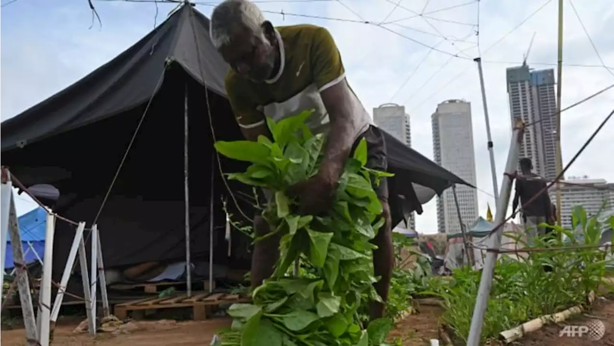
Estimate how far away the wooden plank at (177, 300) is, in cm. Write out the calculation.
Opposite edges: (160, 303), (191, 296)
Real span ≈ 22.9 cm
Span in pixels = √((191 − 160)² + (303 − 296)²) = 32 px
Focal length ≈ 520 px
Depth = focal length × real span / span in pixels = 520 × 22.9 / 32 = 372.1 cm
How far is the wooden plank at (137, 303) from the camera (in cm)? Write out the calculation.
Opposite edges: (115, 307), (159, 299)
Real span ≈ 33.7 cm
Span in pixels = √((159 − 115)² + (307 − 299)²) = 45 px
Depth = focal length × real span / span in pixels = 520 × 33.7 / 45 = 389.4 cm
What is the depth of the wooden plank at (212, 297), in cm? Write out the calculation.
Opposite edges: (204, 301), (224, 293)
Real span ≈ 14.8 cm
Span in pixels = √((224 − 204)² + (301 − 293)²) = 22 px
Depth = focal length × real span / span in pixels = 520 × 14.8 / 22 = 349.8 cm
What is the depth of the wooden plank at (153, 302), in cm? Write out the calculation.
Opposite edges: (134, 303), (168, 297)
Real span ≈ 24.6 cm
Span in pixels = √((168 − 134)² + (303 − 297)²) = 35 px
Depth = focal length × real span / span in pixels = 520 × 24.6 / 35 = 365.5 cm
